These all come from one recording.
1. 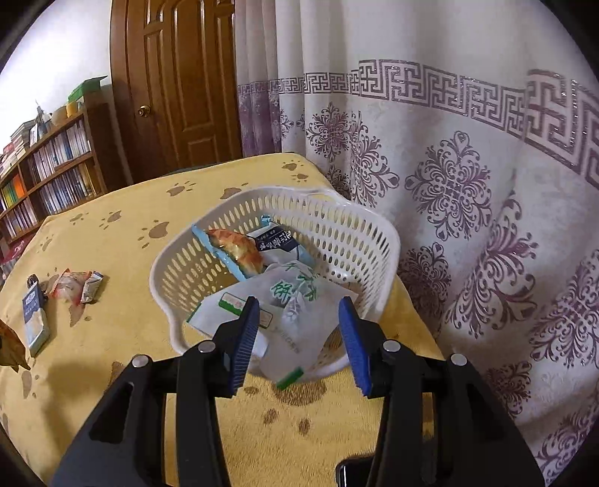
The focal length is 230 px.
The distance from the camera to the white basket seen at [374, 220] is nineteen centimetres.
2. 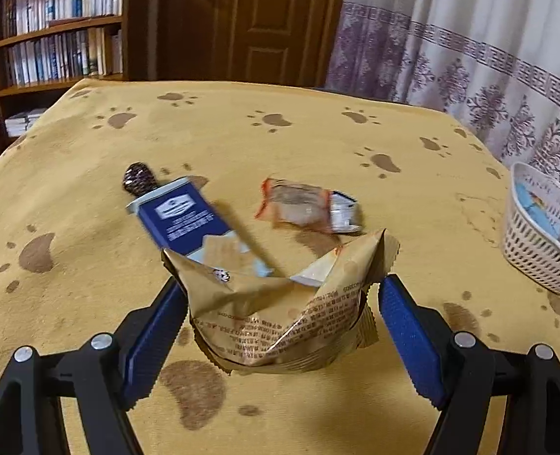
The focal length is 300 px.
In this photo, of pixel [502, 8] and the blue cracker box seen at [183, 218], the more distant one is pixel [502, 8].
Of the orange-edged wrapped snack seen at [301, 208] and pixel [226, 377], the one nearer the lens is pixel [226, 377].
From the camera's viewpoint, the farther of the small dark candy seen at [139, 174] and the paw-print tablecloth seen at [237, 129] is the paw-print tablecloth.
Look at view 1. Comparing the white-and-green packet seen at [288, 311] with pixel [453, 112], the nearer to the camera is the white-and-green packet seen at [288, 311].
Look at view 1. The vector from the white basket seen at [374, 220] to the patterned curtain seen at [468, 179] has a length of fifteen centimetres.
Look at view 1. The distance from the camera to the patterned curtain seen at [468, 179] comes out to twenty-one centimetres.
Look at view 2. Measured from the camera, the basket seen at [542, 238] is twenty-one centimetres away.
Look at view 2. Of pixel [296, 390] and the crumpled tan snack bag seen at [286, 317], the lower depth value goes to the crumpled tan snack bag seen at [286, 317].
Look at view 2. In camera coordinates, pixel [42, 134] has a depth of twenty-nine centimetres.
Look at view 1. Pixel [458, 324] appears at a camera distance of fifteen centimetres.
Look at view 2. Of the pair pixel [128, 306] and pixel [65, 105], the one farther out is pixel [65, 105].
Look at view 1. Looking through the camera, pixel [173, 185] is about forty-four centimetres away.
